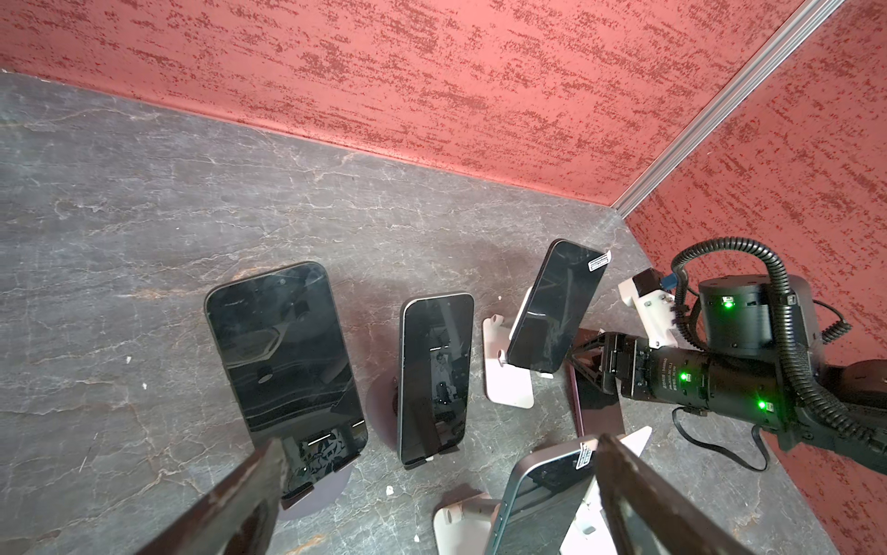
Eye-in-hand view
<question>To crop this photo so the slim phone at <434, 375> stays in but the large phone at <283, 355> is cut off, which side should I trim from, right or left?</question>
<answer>Left</answer>
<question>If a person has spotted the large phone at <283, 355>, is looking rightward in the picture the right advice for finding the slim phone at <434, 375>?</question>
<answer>Yes</answer>
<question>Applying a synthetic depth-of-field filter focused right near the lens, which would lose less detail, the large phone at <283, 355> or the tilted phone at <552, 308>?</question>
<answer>The large phone</answer>
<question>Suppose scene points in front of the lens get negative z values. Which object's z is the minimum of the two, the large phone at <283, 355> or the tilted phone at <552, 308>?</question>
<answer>The tilted phone</answer>
